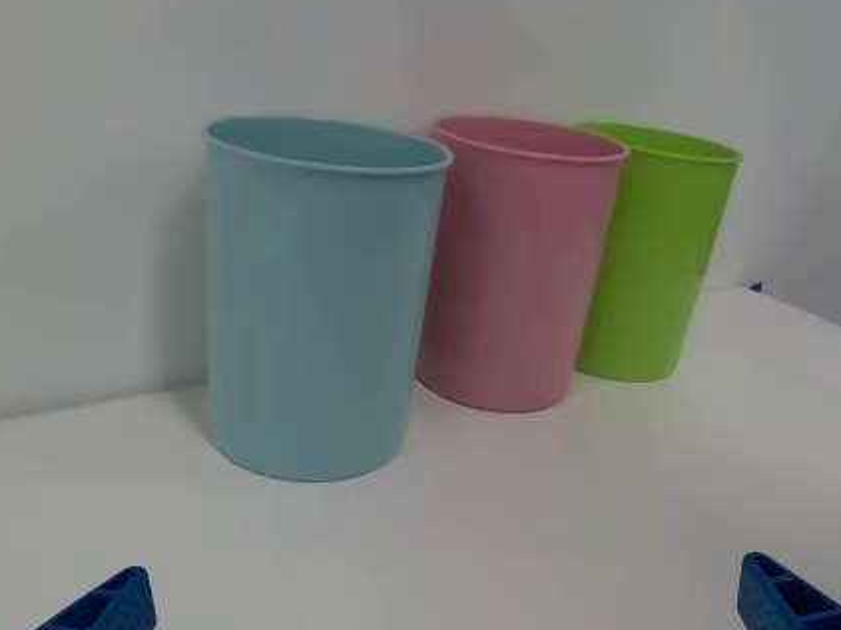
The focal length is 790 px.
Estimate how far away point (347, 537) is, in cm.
49.9
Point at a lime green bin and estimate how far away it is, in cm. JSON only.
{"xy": [654, 250], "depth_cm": 70.3}
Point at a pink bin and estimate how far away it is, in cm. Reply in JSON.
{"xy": [513, 262], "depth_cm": 61.6}
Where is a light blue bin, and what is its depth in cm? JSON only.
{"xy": [317, 296], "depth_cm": 48.5}
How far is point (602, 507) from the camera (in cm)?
56.7
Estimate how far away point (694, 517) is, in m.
0.572
